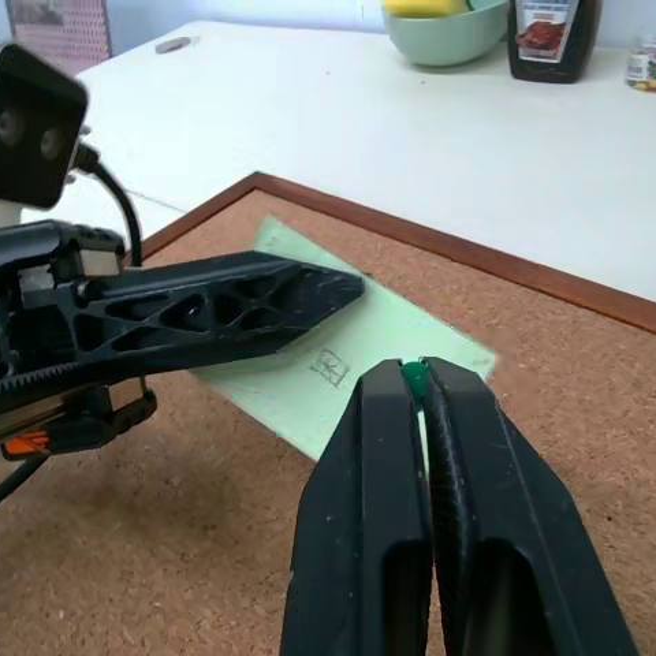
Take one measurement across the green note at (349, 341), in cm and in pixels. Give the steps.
Actual size ≈ 4.7 cm
Endpoints: (289, 441), (383, 287)
Apparent size = √((383 - 289)² + (441 - 287)²) = 180 px
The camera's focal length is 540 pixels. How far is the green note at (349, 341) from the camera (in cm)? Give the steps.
Distance = focal length · actual size / apparent size = 540 · 4.7 / 180 = 14.1 cm
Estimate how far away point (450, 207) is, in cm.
35.2
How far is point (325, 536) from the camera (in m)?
0.061
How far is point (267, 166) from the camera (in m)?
0.434
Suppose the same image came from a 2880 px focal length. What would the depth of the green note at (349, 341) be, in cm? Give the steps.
Distance = focal length · actual size / apparent size = 2880 · 4.7 / 180 = 75.2 cm
